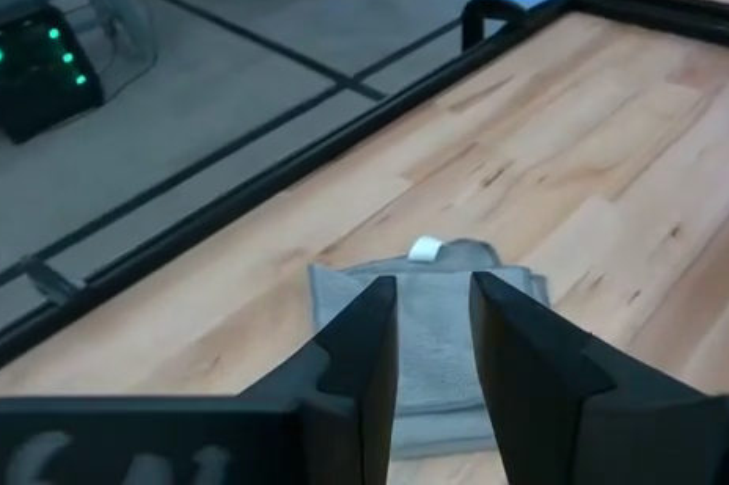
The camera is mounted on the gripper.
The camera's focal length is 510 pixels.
Getting the TCP in line with the grey cloth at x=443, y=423 takes 2.5 cm right and 16.9 cm down.
To be level with the grey cloth, the gripper must still advance 14.5 cm.
